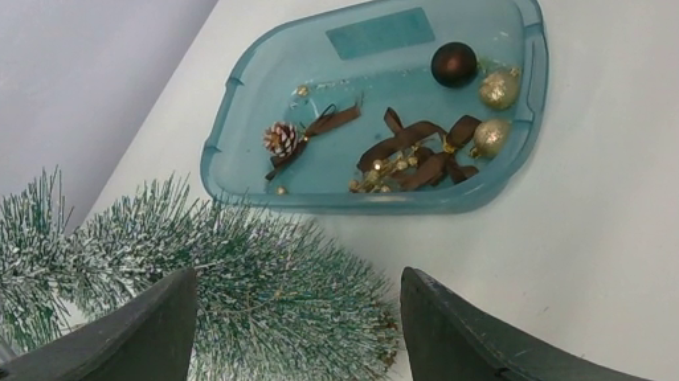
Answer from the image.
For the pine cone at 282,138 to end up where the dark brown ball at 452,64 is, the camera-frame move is 7 inches to the right, 2 inches up and 4 inches back.
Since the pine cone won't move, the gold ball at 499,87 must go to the left in the image to meet it.
